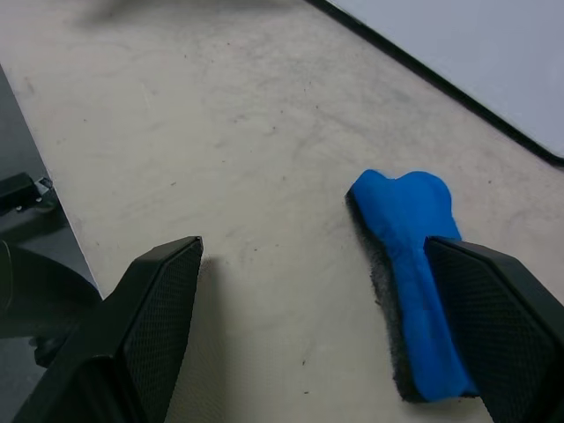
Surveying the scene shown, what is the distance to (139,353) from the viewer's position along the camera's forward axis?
0.061m

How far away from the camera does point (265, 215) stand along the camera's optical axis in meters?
0.128

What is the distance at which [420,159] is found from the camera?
159mm

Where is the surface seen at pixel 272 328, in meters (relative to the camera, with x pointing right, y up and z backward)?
(-0.001, -0.035, -0.104)

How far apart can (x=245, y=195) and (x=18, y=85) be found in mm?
111

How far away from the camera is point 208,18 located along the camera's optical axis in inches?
7.64

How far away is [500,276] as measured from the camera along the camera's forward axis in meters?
0.070

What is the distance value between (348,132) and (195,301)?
103mm

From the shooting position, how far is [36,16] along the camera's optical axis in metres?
0.173

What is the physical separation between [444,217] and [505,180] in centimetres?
6.5

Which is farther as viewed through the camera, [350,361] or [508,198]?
[508,198]

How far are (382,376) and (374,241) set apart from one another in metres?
0.046

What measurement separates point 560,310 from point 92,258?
120 mm

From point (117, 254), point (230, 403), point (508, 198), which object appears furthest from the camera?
point (508, 198)

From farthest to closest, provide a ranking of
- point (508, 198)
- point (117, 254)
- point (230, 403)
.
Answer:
point (508, 198)
point (117, 254)
point (230, 403)

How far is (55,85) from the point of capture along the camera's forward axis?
0.150 metres

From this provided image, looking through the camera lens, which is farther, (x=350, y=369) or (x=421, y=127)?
(x=421, y=127)

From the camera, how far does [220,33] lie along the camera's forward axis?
0.188 metres

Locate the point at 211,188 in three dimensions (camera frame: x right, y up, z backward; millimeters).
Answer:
(-25, 9, -132)

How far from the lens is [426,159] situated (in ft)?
0.523

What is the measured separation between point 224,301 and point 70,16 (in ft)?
0.561

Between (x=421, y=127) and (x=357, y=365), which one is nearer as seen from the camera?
(x=357, y=365)

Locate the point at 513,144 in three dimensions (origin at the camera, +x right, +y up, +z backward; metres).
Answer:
(0.120, 0.034, -0.175)
